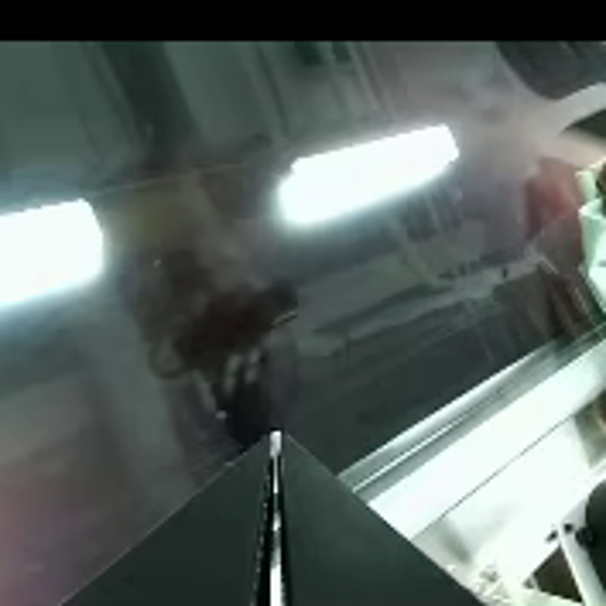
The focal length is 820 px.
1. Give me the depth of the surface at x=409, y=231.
~26.9 inches.
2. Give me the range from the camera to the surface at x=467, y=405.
~26.8 inches.
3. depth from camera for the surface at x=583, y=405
~30.2 inches.
